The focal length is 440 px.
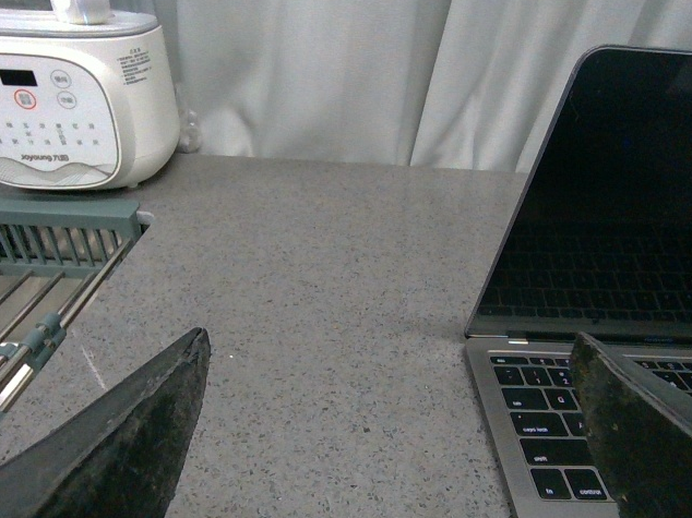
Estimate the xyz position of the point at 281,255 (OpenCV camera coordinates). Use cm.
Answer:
(-6.3, -0.3, 42.1)

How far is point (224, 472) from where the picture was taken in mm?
237

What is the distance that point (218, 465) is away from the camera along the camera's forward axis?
0.24 m

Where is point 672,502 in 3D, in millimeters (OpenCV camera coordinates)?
(53, 40, 70)

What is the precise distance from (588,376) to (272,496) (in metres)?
0.19

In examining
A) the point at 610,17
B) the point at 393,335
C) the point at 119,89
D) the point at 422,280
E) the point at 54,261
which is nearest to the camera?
the point at 393,335

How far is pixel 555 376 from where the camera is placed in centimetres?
30.7

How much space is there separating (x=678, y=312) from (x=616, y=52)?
9.04 inches

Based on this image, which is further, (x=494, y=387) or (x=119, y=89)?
(x=119, y=89)

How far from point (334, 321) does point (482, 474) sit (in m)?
0.15

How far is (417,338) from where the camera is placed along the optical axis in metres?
0.34

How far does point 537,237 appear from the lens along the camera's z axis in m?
0.26

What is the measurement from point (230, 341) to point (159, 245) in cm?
16.1

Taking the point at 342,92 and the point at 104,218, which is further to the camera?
the point at 342,92

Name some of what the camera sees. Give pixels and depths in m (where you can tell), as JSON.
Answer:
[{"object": "green dish rack", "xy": [58, 253], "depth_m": 0.480}, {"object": "white kitchen appliance", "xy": [79, 95], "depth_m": 0.421}, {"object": "laptop", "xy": [608, 269]}]

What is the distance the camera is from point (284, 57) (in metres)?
0.56

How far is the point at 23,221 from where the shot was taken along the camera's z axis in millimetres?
462

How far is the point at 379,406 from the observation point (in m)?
0.28
